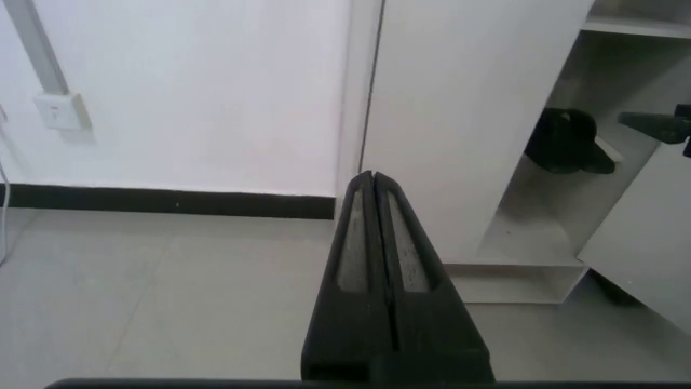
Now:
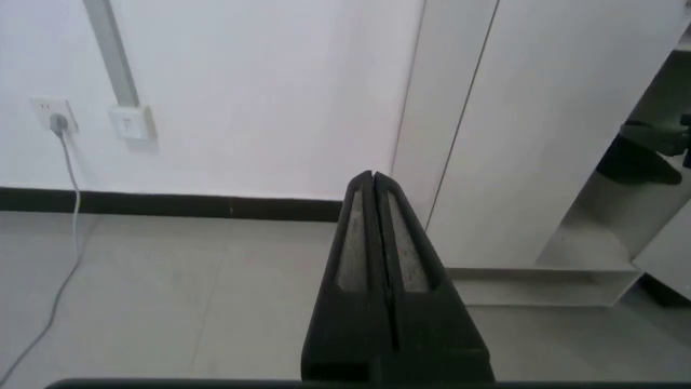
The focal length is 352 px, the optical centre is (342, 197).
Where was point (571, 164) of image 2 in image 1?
[497, 152]
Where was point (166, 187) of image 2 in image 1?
[105, 179]
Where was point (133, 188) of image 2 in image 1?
[70, 180]
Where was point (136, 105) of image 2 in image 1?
[65, 92]
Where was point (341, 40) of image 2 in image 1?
[272, 27]
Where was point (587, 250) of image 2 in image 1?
[534, 244]
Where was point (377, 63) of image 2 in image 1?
[311, 51]
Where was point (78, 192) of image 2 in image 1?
[7, 185]
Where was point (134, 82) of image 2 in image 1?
[60, 70]
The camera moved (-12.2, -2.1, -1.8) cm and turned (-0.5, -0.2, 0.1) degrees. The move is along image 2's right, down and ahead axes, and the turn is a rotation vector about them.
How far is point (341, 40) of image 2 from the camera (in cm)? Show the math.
Same point in image 1: (272, 27)
Lens distortion: small
With the camera's turn undone = (272, 27) rotated by (0.5, 0.2, -0.1) degrees = (273, 23)
Parallax in x = 273 - 341 = -68 px
Pixels from centre = 273 - 342 = -69 px
Depth = (focal length × move right - pixels from centre × move ahead) / parallax = (352 × (-12.2) - (-69) × (-1.8)) / (-68) = (-4294.4 - 124.2) / (-68) = -4418.6 / (-68) = 65.0 cm
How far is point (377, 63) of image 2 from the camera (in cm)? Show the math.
Same point in image 1: (311, 51)
Lens distortion: small
With the camera's turn undone = (311, 51) rotated by (0.5, 0.2, -0.1) degrees = (312, 47)
Parallax in x = 312 - 377 = -65 px
Pixels from centre = 312 - 342 = -30 px
Depth = (focal length × move right - pixels from centre × move ahead) / parallax = (352 × (-12.2) - (-30) × (-1.8)) / (-65) = (-4294.4 - 54) / (-65) = -4348.4 / (-65) = 66.9 cm
